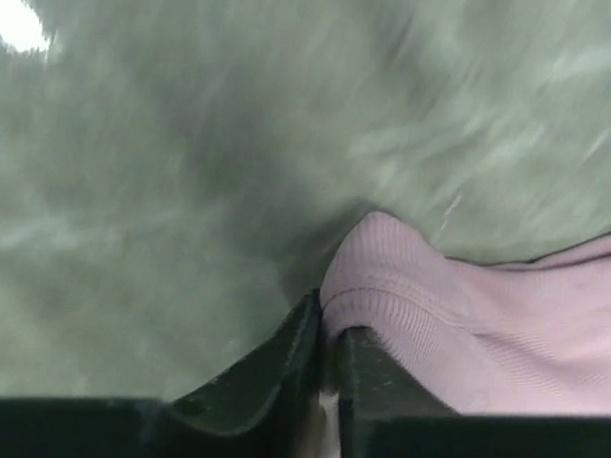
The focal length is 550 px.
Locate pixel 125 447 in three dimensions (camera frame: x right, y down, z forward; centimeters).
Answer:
(-1.1, 1.3, 3.3)

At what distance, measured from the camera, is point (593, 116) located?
0.516ft

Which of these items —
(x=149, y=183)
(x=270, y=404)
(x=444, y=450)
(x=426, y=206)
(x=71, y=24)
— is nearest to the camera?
(x=444, y=450)

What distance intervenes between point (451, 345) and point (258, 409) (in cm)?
11.2

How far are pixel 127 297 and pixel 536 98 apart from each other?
0.127 metres

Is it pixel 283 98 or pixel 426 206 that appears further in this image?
pixel 426 206

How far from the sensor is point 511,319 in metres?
0.191

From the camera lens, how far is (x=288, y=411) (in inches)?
3.06

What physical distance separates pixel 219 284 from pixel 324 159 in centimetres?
4.7

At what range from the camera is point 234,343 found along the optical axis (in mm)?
170

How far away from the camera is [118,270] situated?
14.8 cm

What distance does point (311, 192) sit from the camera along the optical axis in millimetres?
149

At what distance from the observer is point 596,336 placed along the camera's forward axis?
0.683 ft

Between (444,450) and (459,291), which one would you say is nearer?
(444,450)

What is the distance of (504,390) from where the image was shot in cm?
20.5

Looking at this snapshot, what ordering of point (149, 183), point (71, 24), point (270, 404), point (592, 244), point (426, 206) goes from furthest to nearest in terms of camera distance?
point (592, 244), point (426, 206), point (149, 183), point (71, 24), point (270, 404)

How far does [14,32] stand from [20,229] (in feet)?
0.151

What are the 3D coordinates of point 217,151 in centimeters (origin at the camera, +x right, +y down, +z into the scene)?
(-2.1, -1.9, 13.8)

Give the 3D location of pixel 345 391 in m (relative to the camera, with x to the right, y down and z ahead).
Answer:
(0.006, 0.026, 0.085)

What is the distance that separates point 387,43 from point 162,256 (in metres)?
0.080

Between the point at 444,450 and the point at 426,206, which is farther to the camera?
the point at 426,206

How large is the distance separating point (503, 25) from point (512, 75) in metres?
0.014

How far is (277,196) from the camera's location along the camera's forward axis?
0.147 meters
